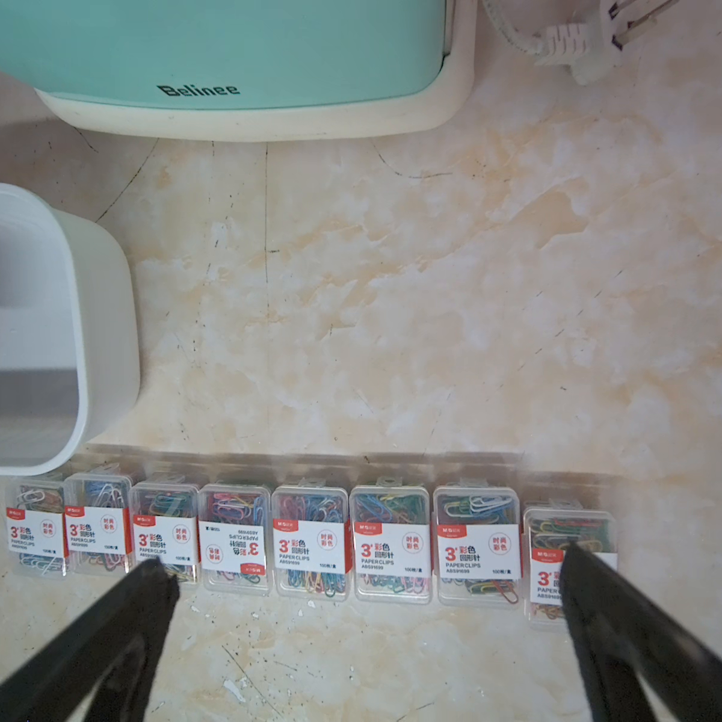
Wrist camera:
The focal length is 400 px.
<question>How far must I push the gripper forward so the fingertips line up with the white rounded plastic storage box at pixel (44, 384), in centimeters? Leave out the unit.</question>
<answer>21</answer>
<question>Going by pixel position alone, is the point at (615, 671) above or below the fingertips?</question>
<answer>below</answer>
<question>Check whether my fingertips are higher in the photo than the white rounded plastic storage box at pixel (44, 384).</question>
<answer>no</answer>
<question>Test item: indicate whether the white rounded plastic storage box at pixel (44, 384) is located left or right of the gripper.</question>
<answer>left</answer>
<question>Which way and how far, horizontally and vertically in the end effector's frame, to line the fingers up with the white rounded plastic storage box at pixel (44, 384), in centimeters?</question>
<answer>left by 26, down by 8</answer>
